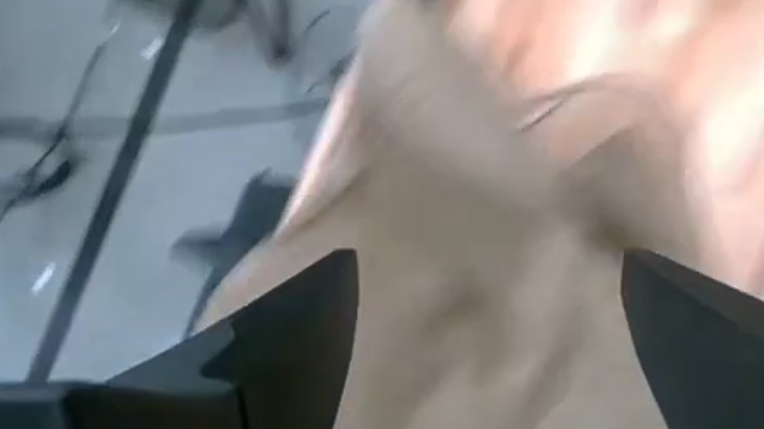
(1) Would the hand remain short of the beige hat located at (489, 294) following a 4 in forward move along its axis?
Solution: yes
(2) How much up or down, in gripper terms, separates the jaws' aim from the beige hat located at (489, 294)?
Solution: down by 4.8 in
